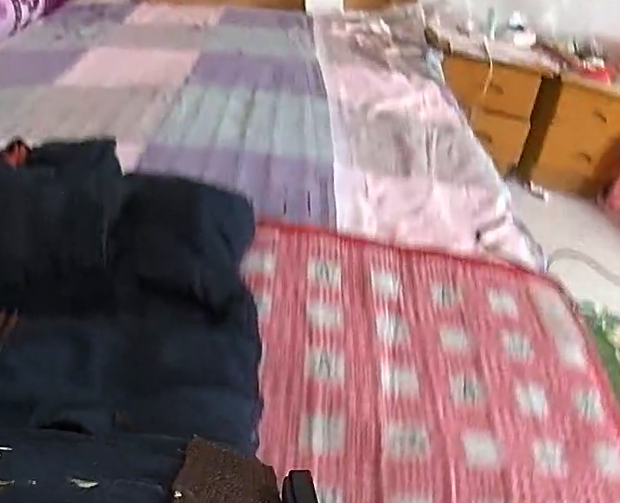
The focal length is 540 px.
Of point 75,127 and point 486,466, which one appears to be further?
point 75,127

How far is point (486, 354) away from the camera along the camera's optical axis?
0.568 meters

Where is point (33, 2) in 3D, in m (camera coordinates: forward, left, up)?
(1.505, 0.888, 0.892)

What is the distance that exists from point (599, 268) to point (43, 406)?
178.8 centimetres

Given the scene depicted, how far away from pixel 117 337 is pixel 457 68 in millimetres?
1596

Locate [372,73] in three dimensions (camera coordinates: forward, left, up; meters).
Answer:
(1.362, -0.169, 0.475)

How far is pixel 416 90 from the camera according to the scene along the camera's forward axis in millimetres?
1309

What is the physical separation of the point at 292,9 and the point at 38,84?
109.4 centimetres

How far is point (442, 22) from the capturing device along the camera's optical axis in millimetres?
1854

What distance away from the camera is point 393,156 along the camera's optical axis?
959 millimetres

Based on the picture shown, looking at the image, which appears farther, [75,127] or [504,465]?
[75,127]

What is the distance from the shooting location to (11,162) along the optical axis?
72.0 centimetres

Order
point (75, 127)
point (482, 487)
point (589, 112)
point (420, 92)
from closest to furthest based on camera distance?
1. point (482, 487)
2. point (75, 127)
3. point (420, 92)
4. point (589, 112)

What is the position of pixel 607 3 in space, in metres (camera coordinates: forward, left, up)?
(1.859, -1.265, 1.107)

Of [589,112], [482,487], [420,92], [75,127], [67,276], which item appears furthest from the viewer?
[589,112]

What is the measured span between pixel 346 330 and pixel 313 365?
0.069 meters

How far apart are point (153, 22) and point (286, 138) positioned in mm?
971

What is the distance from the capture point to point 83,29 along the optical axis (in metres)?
1.507

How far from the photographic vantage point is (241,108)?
104.0 cm

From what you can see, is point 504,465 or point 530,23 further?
point 530,23

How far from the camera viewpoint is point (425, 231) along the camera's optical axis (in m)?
0.768

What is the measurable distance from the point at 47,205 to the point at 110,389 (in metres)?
0.244

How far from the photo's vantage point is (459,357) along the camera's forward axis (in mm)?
557
